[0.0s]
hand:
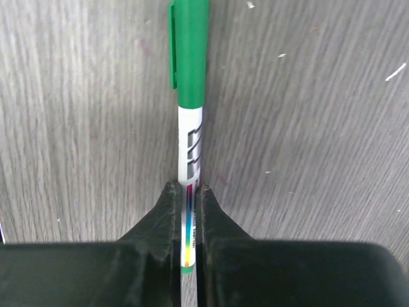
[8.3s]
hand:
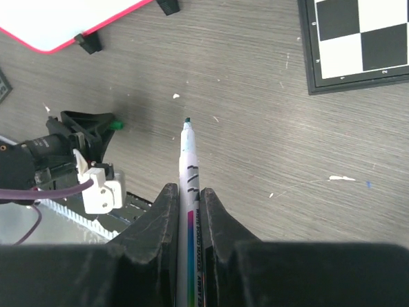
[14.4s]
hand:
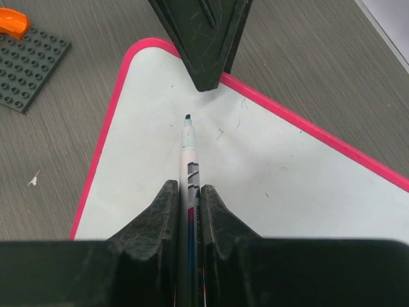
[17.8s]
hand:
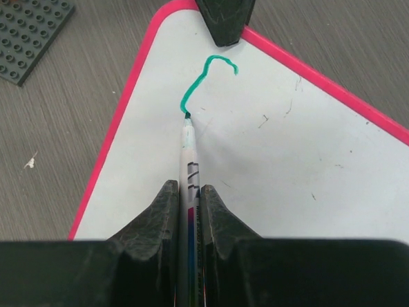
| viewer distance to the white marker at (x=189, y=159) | 151mm |
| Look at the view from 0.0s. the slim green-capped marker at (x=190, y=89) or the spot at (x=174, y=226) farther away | the slim green-capped marker at (x=190, y=89) |
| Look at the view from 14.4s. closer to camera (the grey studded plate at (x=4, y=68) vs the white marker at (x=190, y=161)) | the white marker |
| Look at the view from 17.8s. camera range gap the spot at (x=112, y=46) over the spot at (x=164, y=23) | 224mm |
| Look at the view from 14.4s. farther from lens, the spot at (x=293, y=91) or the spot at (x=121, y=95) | the spot at (x=293, y=91) |
